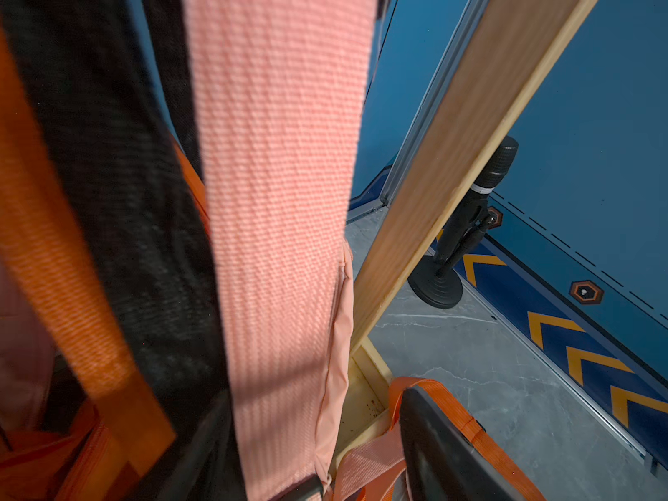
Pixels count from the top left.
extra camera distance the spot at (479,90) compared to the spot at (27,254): 12 cm
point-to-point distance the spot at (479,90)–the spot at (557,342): 61 cm
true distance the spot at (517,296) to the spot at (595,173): 26 cm
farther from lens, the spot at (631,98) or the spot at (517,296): the spot at (517,296)
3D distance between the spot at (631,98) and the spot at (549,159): 11 cm
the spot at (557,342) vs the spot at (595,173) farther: the spot at (557,342)
